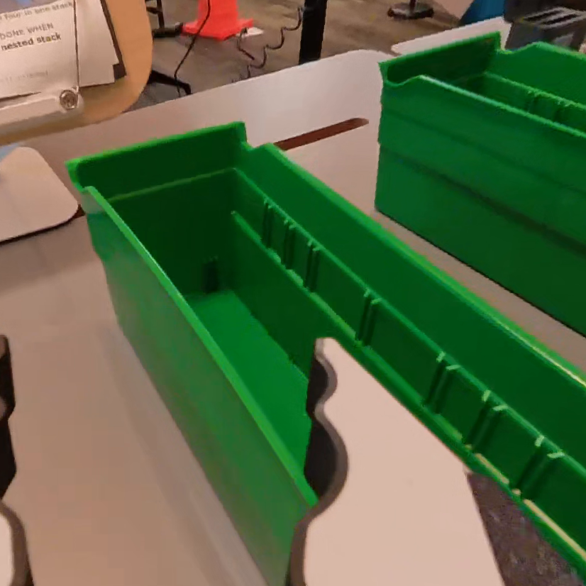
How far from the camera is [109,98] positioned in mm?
399

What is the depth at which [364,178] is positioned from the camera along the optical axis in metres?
0.532

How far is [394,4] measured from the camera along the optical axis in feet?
13.198

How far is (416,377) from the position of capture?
0.831ft

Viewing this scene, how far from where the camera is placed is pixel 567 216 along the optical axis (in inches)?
14.23

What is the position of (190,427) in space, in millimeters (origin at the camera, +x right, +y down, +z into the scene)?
(-50, 66, 266)

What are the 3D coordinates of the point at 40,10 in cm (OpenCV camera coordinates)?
(-16.0, -17.1, 36.6)

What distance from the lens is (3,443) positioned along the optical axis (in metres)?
0.093

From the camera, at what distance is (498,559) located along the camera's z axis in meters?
0.079

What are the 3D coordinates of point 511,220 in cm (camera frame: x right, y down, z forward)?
(12.3, -3.6, 39.4)

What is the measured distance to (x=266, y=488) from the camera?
0.178 metres

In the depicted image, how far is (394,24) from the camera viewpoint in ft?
12.116
